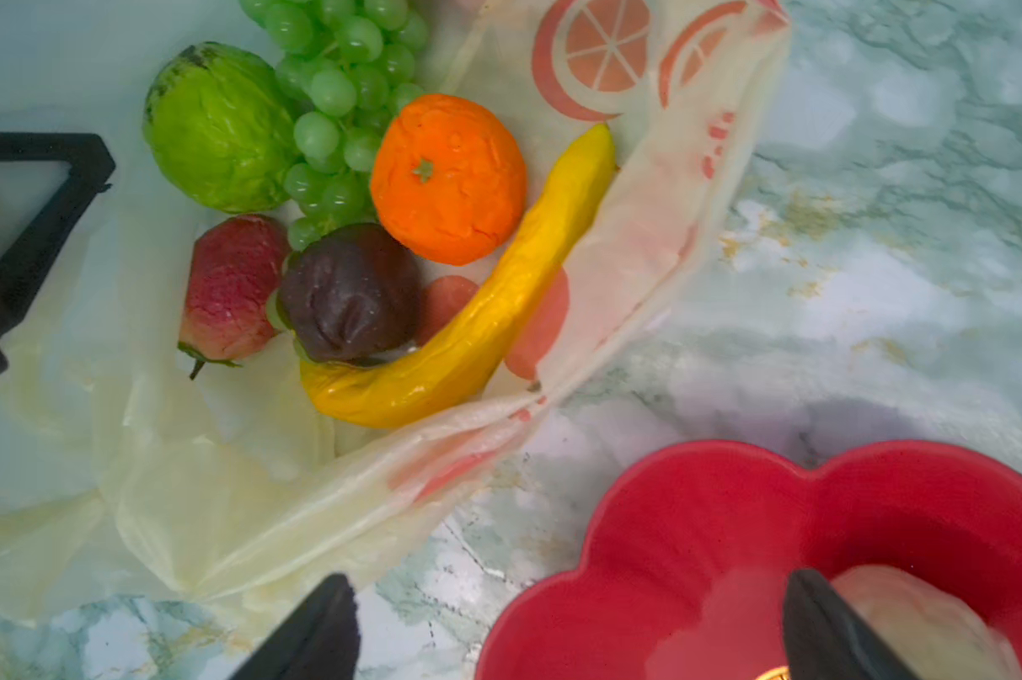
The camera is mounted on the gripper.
Input: I need the width of the orange located at (452, 172). Answer in cm. No need to be exact.
Output: 6 centimetres.
Input: Where along the depth axis is the red plate located at (626, 656), counting from the camera in cm? No need to be exact.
Output: 24 centimetres.
